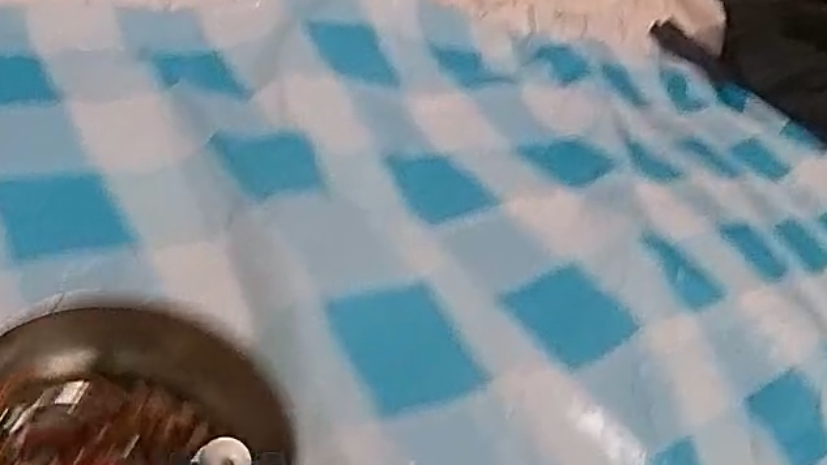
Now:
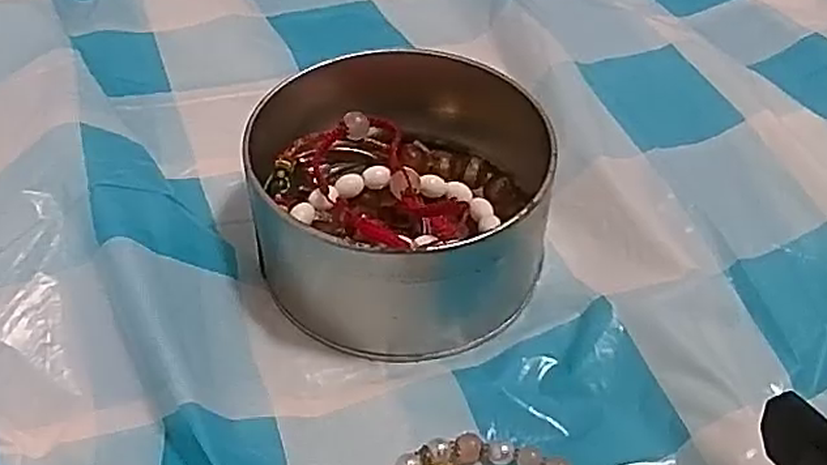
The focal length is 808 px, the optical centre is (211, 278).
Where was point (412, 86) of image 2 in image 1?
[141, 336]
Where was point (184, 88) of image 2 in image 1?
out of view
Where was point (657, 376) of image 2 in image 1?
out of view
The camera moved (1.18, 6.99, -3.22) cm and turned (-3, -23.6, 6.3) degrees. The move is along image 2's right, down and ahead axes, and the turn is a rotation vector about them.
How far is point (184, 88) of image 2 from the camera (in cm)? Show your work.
Same point in image 1: out of view, so can't triangulate
Depth by eye ≈ 34.0 cm
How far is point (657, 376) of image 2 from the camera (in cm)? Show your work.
Same point in image 1: out of view, so can't triangulate
Depth by eye ≈ 21.3 cm
